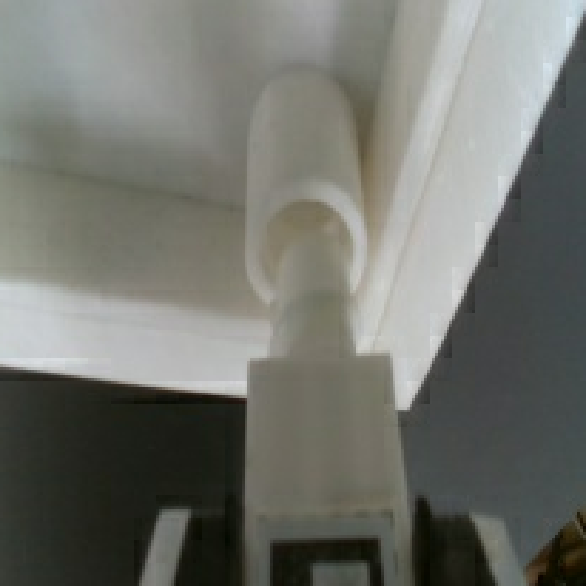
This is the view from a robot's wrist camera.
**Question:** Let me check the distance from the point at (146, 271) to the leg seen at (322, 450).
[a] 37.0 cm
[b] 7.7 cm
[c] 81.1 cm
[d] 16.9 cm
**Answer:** b

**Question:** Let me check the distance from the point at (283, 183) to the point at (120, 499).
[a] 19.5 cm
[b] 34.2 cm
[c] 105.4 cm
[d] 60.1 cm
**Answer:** a

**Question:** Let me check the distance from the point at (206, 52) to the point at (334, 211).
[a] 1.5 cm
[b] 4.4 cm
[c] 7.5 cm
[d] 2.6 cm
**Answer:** b

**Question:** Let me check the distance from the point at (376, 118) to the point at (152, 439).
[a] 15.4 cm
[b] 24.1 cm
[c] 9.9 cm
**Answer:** a

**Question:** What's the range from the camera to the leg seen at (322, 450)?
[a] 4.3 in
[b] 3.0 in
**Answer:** b

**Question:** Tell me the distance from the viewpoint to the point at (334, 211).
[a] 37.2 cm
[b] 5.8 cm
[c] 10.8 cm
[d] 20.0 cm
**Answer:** c

